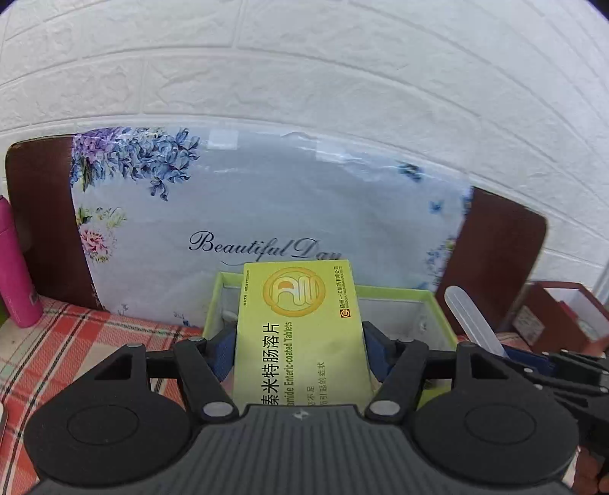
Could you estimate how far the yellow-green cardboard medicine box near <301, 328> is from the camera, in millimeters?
About 133 mm

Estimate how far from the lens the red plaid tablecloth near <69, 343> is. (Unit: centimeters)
About 27.3 cm

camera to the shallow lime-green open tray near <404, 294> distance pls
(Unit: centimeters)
About 35.5 cm

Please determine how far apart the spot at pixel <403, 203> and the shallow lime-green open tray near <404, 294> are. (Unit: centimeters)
About 12.6 cm

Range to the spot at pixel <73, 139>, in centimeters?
About 22.7 cm

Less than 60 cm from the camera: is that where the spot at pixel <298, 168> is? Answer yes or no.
Yes

